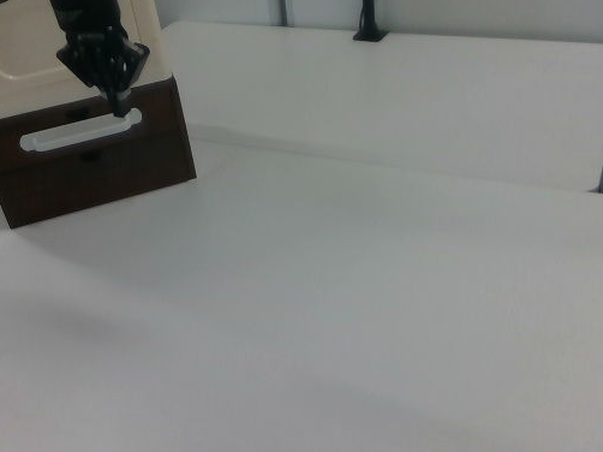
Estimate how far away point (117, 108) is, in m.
0.940
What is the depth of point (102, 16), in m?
0.850
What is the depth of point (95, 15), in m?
0.844
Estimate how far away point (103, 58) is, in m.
0.888
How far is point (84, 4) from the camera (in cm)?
83.5
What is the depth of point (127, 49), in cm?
88.0
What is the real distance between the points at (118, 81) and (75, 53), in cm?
6.7
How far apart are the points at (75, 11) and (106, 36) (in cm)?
5.0
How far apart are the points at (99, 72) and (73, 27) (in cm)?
7.6
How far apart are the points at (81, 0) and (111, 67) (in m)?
0.096
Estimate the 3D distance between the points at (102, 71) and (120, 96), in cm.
4.3
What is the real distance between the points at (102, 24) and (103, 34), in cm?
2.1
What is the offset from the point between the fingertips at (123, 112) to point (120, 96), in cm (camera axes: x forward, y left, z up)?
-2.5, -0.2, 1.7
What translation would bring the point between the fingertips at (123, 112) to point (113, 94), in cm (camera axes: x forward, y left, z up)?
-2.8, 0.7, 2.0
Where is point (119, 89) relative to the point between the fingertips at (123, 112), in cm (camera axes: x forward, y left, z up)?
-3.2, -0.2, 2.6
